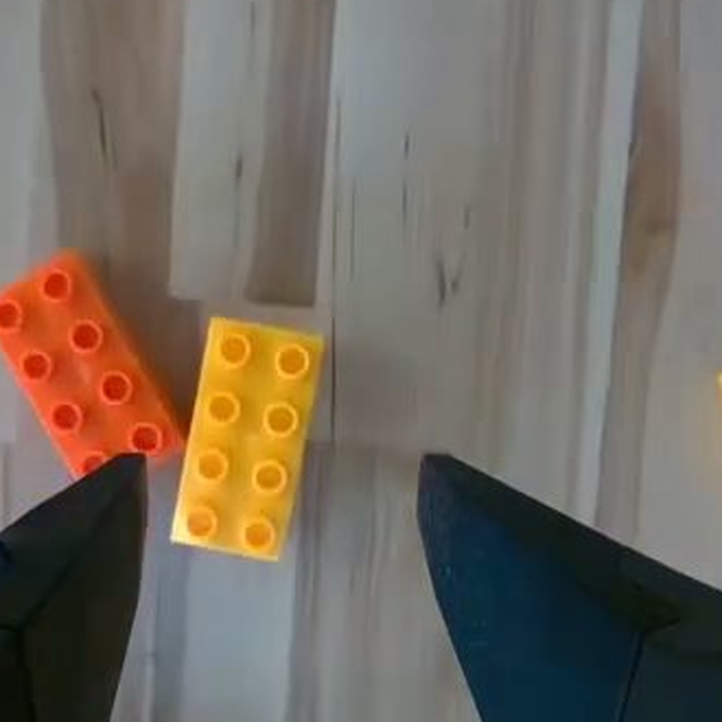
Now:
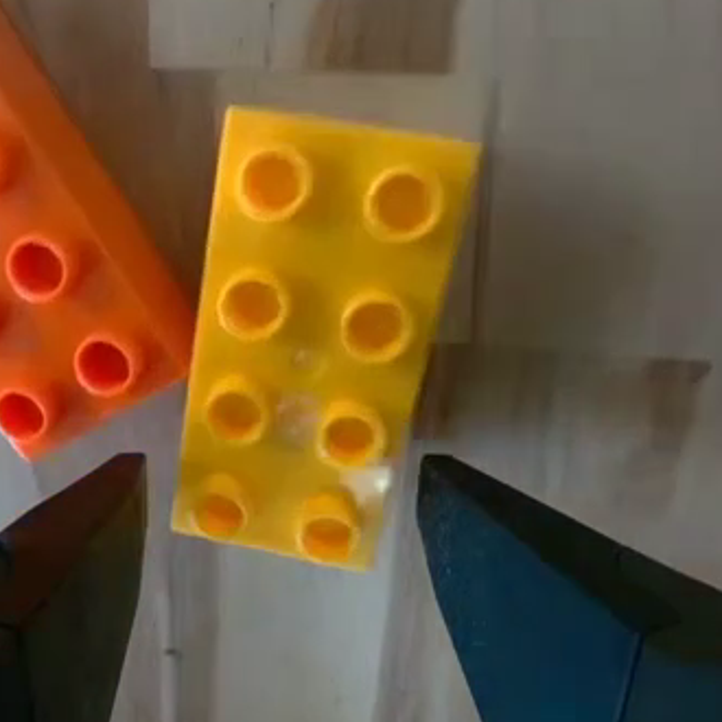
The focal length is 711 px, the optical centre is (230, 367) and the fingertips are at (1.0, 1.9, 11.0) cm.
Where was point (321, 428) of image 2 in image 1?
[255, 472]
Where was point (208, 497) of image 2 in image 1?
[194, 515]
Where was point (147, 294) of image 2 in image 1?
[164, 404]
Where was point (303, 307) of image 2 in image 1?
[246, 409]
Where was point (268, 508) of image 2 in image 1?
[225, 521]
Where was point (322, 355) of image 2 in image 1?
[255, 434]
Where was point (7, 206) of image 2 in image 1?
[102, 357]
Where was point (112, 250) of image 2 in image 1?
[149, 381]
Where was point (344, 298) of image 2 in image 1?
[266, 405]
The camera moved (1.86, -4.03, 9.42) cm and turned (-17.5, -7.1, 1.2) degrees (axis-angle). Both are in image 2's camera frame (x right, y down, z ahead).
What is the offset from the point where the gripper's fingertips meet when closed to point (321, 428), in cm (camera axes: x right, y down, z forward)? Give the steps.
In image 1: (255, 472)
Lens distortion: small
With the camera's turn undone = (255, 472) rotated by (17.5, 7.1, -1.2) degrees = (345, 251)
Parallax in y = 251 - 428 = -177 px
Pixels from centre = 251 - 367 = -116 px
Depth = (focal length * move down - pixels from centre * move ahead) / parallax = (711 * (-4.03) - (-116) * 9.42) / (-177) = (-2865.33 - (-1092.72)) / (-177) = -1772.61 / (-177) = 10.0 cm
Right of the camera = (x - centre x) * depth / focal length = (321 - 230) * 10.0 / 711 = 1.3 cm
Down from the camera = (y - centre y) * depth / focal length = (428 - 367) * 10.0 / 711 = 0.9 cm
Offset = (right, down, depth) - fingertips = (1.3, 0.9, 10.0) - (1.0, 1.9, 11.0) = (0.3, -1.0, -1.0) cm
Between the fingers? maybe
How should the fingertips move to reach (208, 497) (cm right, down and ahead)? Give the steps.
In image 1: (194, 515)
Lens distortion: small
With the camera's turn undone = (194, 515) rotated by (17.5, 7.1, -1.2) degrees = (284, 295)
Parallax in y = 295 - 497 = -202 px
Pixels from centre = 295 - 367 = -72 px
Depth = (focal length * move down - pixels from centre * move ahead) / parallax = (711 * (-4.03) - (-72) * 9.42) / (-202) = (-2865.33 - (-678.24)) / (-202) = -2187.09 / (-202) = 10.8 cm
Right of the camera = (x - centre x) * depth / focal length = (208 - 230) * 10.8 / 711 = -0.3 cm
Down from the camera = (y - centre y) * depth / focal length = (497 - 367) * 10.8 / 711 = 2.0 cm
Offset = (right, down, depth) - fingertips = (-0.3, 2.0, 10.8) - (1.0, 1.9, 11.0) = (-1.3, 0.1, -0.2) cm
Between the fingers? yes
